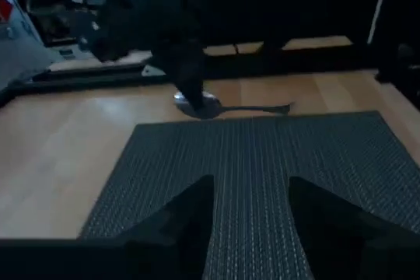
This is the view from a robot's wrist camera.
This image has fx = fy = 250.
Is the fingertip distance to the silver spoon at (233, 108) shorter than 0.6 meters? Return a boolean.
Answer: True
